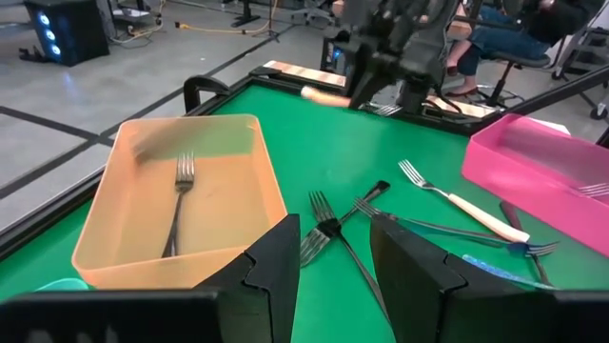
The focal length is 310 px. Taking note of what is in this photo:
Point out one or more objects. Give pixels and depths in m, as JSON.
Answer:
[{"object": "dark fork", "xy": [327, 229], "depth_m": 0.378}]

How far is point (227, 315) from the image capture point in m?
0.037

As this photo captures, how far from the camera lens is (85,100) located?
2262 millimetres

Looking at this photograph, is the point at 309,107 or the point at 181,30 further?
the point at 181,30

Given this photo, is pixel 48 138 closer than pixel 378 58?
No

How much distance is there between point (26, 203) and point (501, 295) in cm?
194.1

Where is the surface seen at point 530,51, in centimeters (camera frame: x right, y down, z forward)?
(151.0, -82.8, 206.3)

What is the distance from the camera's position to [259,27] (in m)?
4.235

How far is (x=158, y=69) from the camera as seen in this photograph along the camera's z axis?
284.1 cm

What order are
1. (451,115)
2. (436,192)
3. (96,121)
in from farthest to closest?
(96,121)
(451,115)
(436,192)

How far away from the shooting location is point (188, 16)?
436.5 centimetres

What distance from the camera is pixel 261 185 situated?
0.436 metres

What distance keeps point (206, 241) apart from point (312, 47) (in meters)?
3.795

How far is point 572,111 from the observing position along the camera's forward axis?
10.275 feet

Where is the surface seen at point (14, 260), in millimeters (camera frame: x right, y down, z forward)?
(-304, 89, 317)

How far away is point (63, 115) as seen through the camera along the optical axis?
206.9cm

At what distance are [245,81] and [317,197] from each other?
1.306 ft

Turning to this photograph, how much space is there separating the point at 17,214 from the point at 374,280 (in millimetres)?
1735
